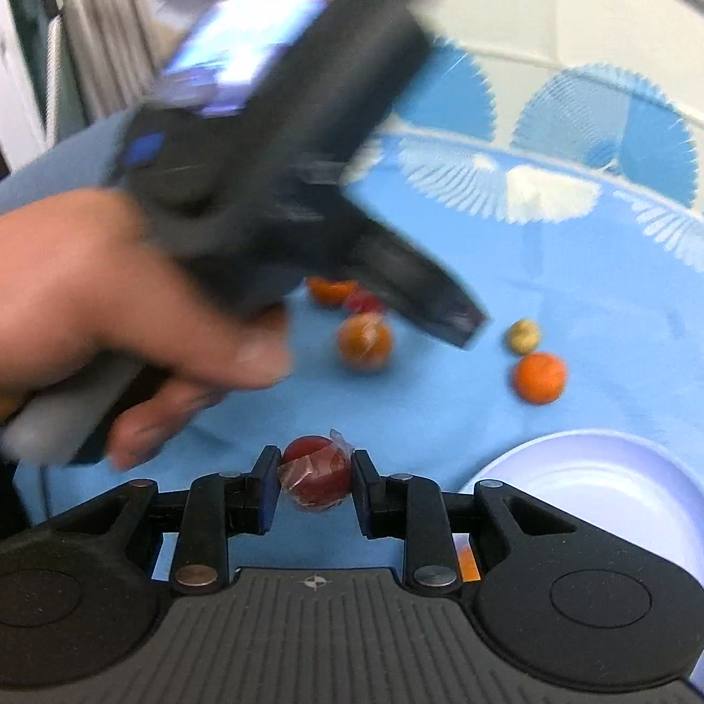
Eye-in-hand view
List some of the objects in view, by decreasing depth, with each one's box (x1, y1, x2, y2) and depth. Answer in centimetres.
1. orange fruit: [307, 277, 357, 308]; 32.3 cm
2. orange fruit: [337, 313, 393, 372]; 27.1 cm
3. small yellow-green ball: [506, 319, 541, 356]; 27.1 cm
4. orange fruit: [512, 352, 567, 405]; 23.8 cm

